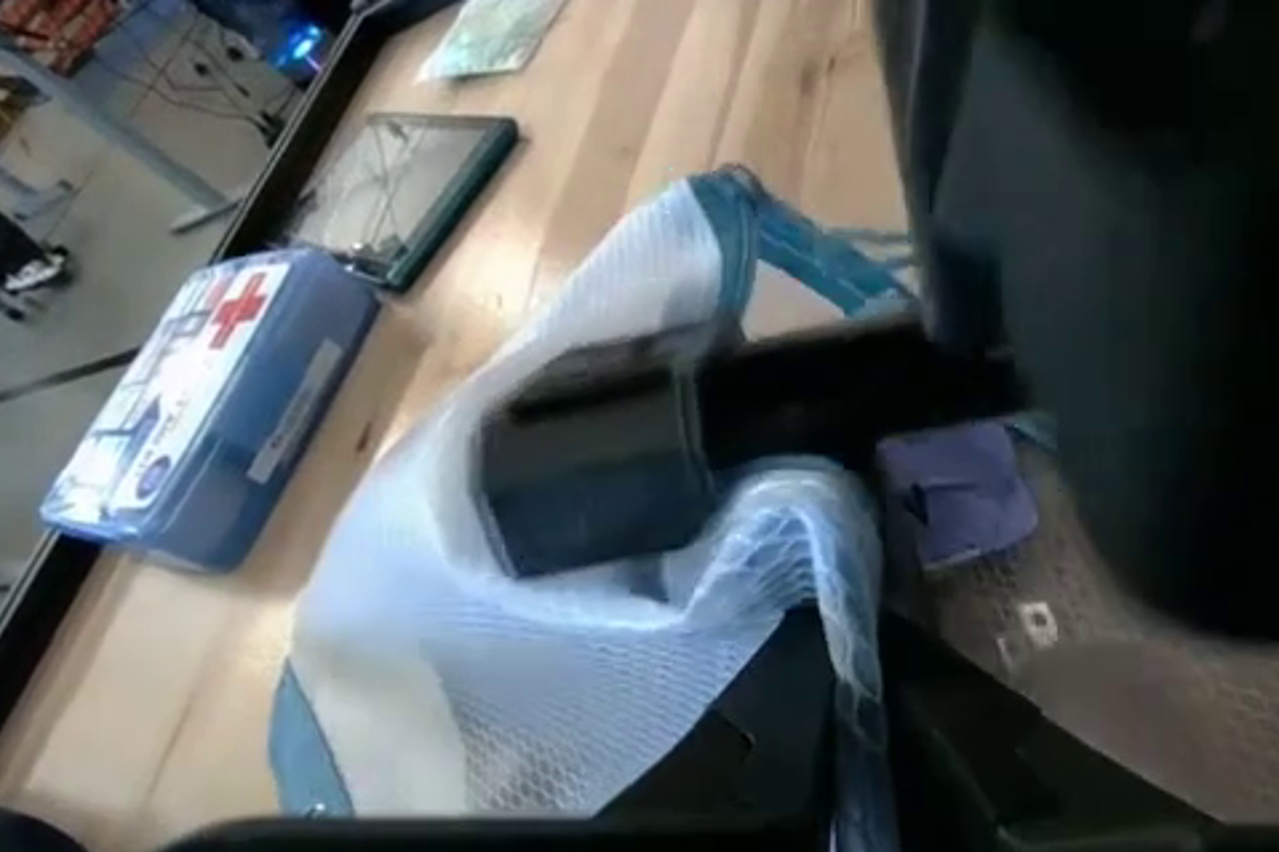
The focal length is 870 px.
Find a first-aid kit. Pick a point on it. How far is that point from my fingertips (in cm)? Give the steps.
Where the fingertips would meet: at (844, 639), depth ≈ 11.0 cm
First-aid kit: at (166, 490), depth ≈ 36.4 cm
Ahead = object depth − fingertip depth = 36.4 − 11.0 = 25.4 cm
Right of the fingertips ≈ -26.4 cm
Down from the fingertips ≈ -1.8 cm
Total distance = √(ahead² + right² + down²) = √(25.4² + (-26.4)² + (-1.8)²) = 36.7 cm
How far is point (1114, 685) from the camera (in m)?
0.181
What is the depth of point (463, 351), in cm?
37.8
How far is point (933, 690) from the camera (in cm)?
7.7
